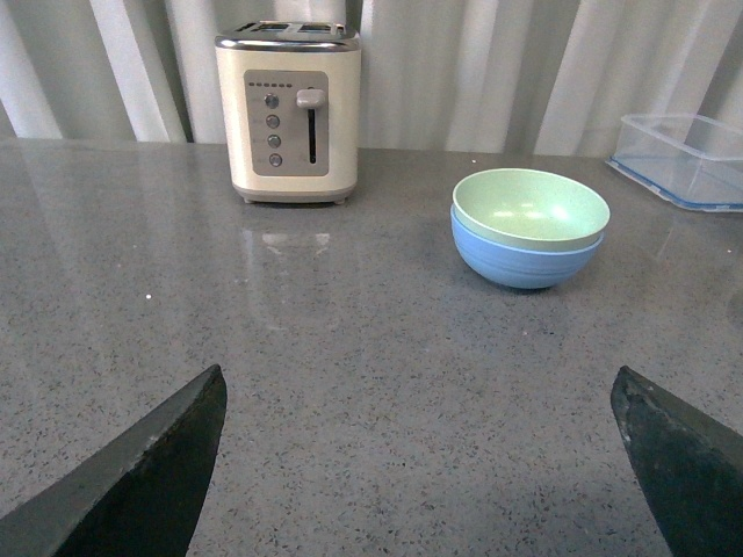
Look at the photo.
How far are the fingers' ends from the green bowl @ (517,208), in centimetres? 41.7 cm
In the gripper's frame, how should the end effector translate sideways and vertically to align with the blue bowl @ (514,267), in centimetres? Right: 11.1 cm, down: 11.0 cm
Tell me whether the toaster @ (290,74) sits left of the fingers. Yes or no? Yes
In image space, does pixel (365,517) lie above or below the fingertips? Below
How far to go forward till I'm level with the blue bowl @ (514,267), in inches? 10.4 in
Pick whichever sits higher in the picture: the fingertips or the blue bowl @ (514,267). The blue bowl @ (514,267)
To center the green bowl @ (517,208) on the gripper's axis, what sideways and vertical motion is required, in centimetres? Right: 14.3 cm, down: 10.1 cm
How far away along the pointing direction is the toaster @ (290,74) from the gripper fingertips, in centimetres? 42.9 cm
